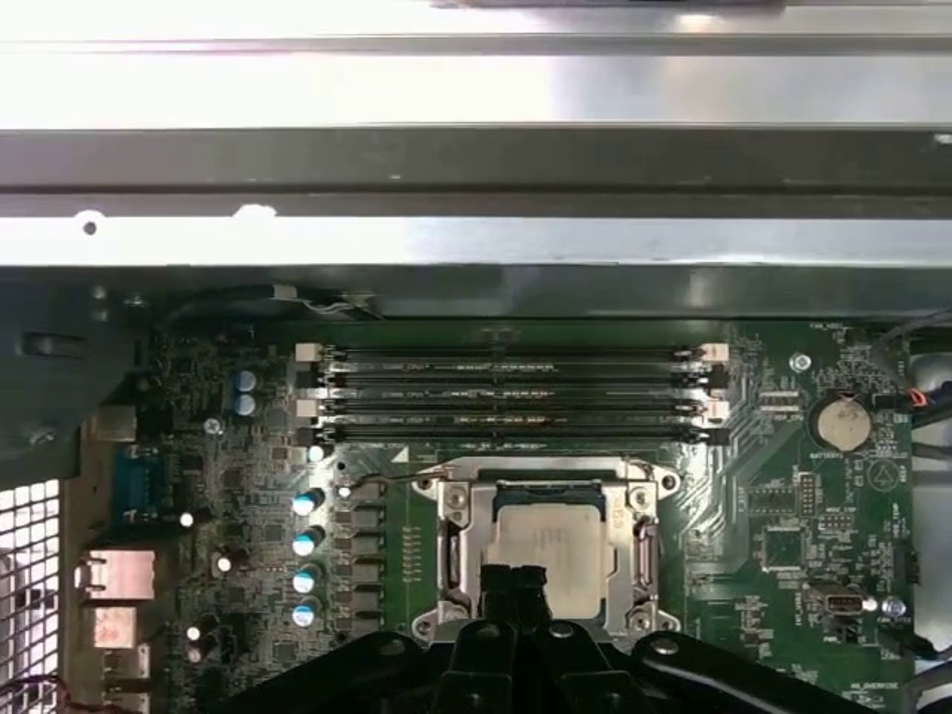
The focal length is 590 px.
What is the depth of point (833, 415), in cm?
22.2
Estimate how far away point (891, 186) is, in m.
0.080
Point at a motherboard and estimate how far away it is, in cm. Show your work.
Position in the image: (702, 476)
Opposite edges: (113, 516), (910, 512)
Apparent span = sqrt((910 - 113)^2 + (516 - 512)^2) = 797 px
Real span: about 30.4 cm
Distance = focal length * real span / apparent span = 590 * 30.4 / 797 = 22.5 cm
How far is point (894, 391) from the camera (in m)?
0.227
